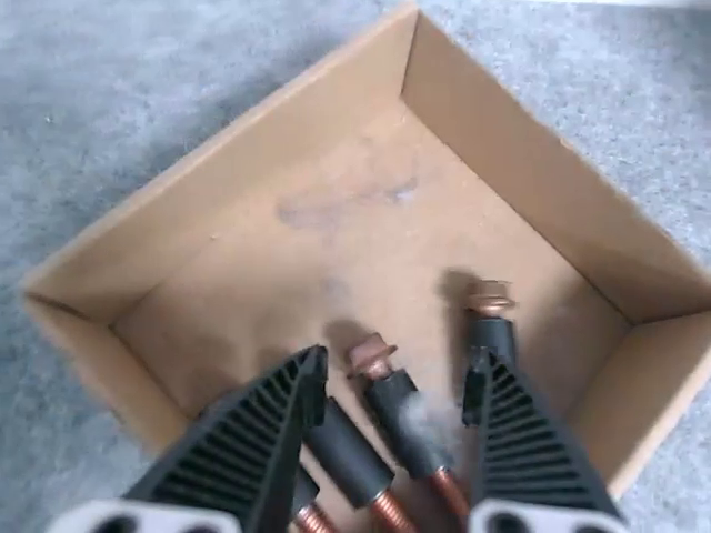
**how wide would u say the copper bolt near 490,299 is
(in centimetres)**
1.6

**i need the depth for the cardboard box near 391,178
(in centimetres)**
21.4

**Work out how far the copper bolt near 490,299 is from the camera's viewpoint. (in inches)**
7.5

